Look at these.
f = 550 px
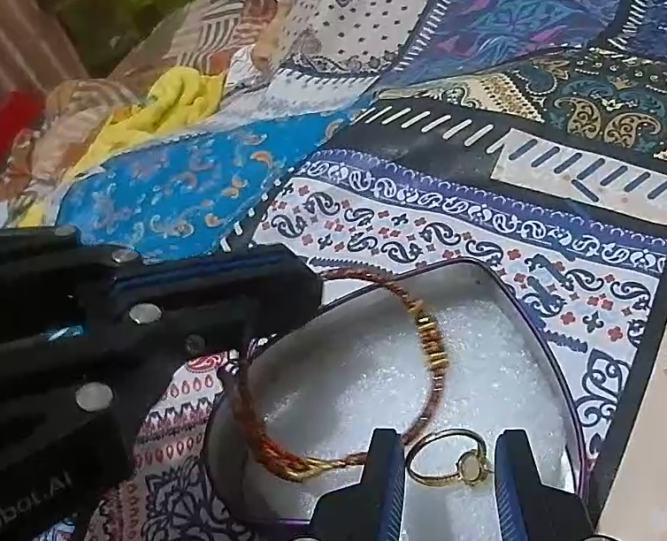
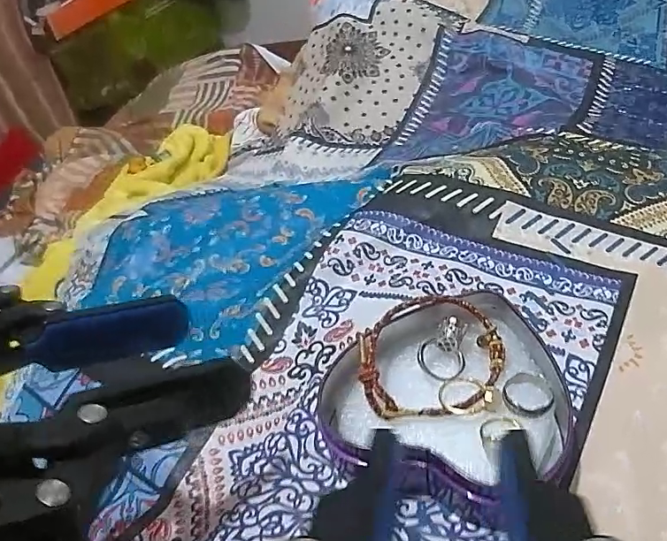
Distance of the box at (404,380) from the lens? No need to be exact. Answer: 9 inches.
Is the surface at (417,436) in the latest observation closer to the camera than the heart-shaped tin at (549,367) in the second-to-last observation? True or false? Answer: False.
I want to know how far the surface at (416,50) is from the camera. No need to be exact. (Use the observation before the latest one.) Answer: 19 inches.
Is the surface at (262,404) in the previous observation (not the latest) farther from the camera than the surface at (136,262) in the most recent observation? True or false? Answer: False.
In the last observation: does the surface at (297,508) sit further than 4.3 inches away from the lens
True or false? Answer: True.
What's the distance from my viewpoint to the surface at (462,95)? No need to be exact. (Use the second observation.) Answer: 23 inches.
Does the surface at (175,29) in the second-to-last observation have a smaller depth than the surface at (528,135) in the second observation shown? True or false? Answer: False.
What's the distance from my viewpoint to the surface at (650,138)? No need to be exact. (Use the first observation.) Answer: 8 inches.
